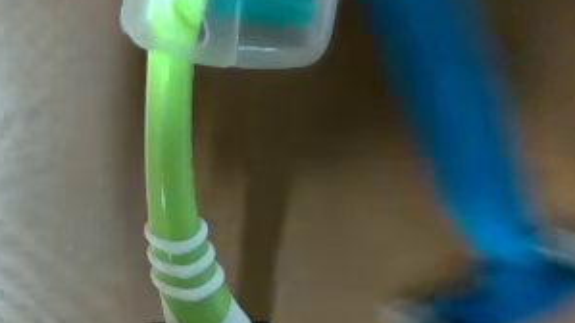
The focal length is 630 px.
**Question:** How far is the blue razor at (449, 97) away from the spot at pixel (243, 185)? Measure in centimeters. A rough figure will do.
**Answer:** about 4 cm

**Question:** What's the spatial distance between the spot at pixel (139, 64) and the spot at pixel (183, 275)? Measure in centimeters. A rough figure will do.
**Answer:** about 5 cm

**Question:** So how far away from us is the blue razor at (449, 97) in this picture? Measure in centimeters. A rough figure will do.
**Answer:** about 13 cm

